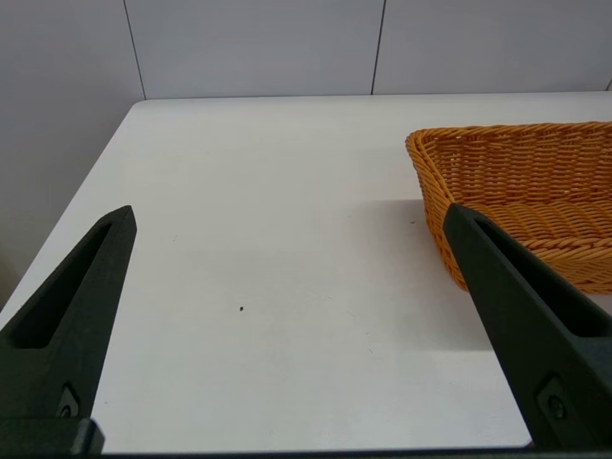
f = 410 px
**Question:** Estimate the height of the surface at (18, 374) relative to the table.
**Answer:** 231 mm

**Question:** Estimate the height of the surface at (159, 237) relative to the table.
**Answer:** 0 mm

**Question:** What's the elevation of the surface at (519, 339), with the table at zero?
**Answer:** 218 mm

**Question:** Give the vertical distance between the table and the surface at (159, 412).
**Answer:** 0 mm

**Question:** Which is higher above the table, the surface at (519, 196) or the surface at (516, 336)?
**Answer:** The surface at (516, 336)

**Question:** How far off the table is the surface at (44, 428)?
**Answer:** 234 mm

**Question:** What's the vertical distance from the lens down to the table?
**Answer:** 292 mm

